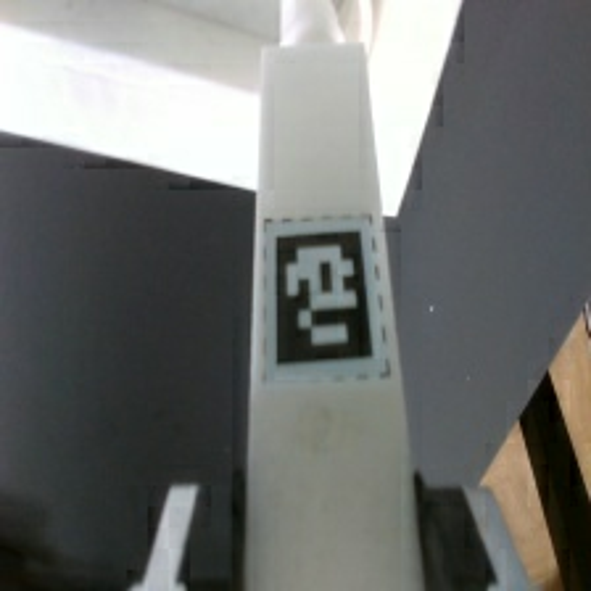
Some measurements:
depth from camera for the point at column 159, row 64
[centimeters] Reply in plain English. From the lens, the point at column 159, row 64 is about 16.5 cm away.
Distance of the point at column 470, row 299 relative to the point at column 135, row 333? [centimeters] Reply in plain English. The point at column 470, row 299 lies at a distance from the point at column 135, row 333 of about 21.0 cm.
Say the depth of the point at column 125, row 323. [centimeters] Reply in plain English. In this image, the depth of the point at column 125, row 323 is roughly 25.5 cm.
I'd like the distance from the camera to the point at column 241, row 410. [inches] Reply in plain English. From where the picture was taken, the point at column 241, row 410 is about 11.8 in away.
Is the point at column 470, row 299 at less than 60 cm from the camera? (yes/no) Yes.
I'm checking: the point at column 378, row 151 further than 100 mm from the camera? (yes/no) Yes.
